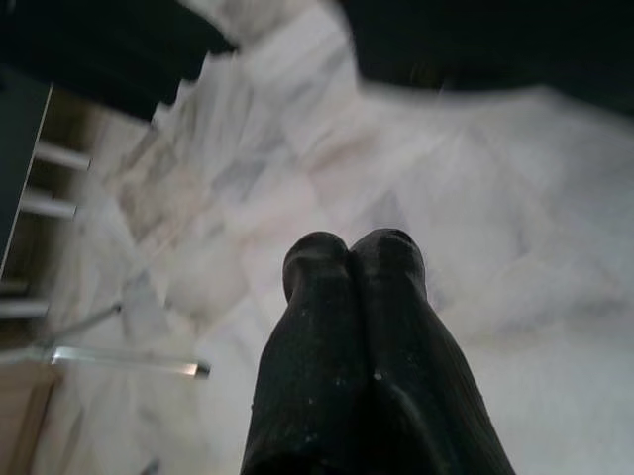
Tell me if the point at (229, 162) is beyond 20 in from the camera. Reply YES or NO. YES
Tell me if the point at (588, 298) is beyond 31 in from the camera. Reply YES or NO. NO
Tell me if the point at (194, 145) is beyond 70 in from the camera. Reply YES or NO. NO
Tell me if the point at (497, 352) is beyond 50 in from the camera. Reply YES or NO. NO
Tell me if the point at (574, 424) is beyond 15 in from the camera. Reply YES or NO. YES
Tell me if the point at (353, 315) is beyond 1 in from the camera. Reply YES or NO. YES
